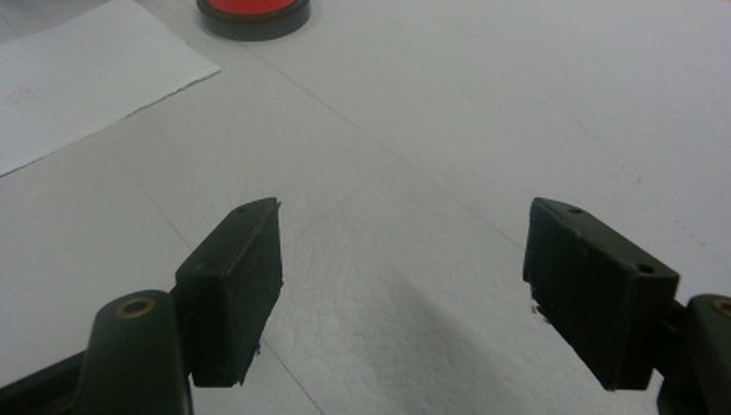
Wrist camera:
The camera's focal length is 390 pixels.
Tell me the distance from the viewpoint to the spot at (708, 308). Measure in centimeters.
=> 6.3 cm, roughly.
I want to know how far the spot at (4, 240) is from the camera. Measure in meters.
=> It's roughly 0.146 m from the lens.
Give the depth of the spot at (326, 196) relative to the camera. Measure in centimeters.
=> It's roughly 16.3 cm from the lens.
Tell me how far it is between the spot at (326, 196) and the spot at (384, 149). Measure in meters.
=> Just about 0.038 m.
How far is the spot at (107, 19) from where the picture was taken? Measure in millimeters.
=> 240 mm or so.
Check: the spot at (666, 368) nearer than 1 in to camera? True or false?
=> False
